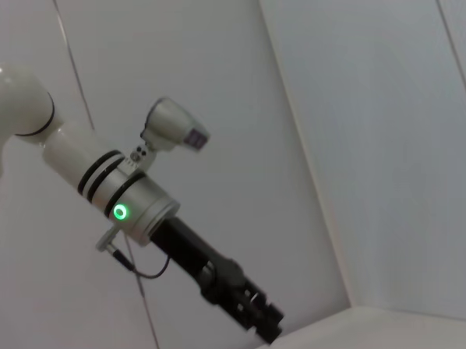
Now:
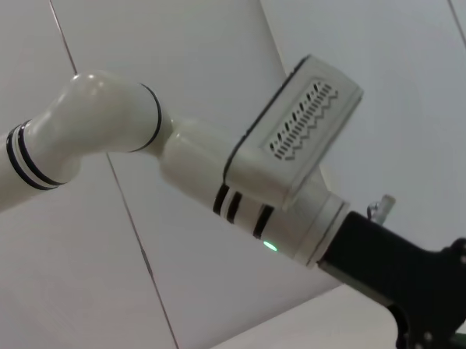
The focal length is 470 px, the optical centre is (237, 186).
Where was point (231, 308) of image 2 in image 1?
[223, 334]
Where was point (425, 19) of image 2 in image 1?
[425, 61]
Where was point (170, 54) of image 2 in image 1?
[174, 79]
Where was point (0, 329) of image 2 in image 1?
out of view
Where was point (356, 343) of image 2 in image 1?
out of view
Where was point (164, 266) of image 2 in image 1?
[157, 289]
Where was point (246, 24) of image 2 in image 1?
[251, 52]
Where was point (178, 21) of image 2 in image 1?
[183, 46]
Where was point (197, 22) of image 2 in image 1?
[202, 49]
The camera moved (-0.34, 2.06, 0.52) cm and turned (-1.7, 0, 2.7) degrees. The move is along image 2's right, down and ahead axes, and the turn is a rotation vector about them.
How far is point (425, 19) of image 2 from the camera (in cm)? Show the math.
In image 1: (425, 61)
Lens distortion: small
Corrected for the turn = (425, 61) rotated by (1.7, 0, -2.7) degrees = (420, 37)
Shift in y = 37 - 19 = 18 px
Pixels from centre = 37 - 186 = -149 px
Depth = (focal length * move down - pixels from centre * move ahead) / shift = (470 * 2.06 - (-149) * 0.52) / 18 = (968.2 - (-77.48)) / 18 = 1045.68 / 18 = 58.1 cm
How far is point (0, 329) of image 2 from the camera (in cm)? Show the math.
In image 1: out of view, so can't triangulate
Depth by eye: about 74.3 cm
